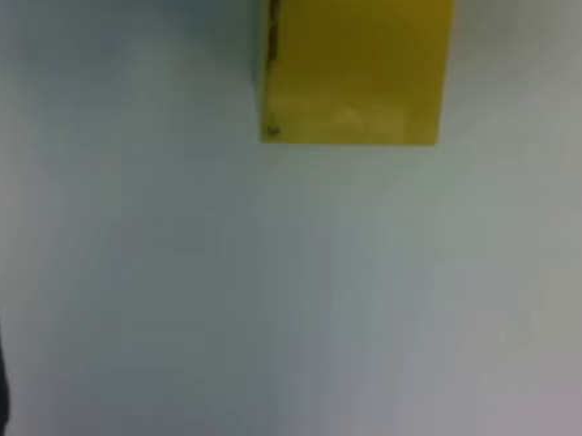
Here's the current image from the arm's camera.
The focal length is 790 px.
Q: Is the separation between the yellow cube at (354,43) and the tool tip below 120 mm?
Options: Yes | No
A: Yes
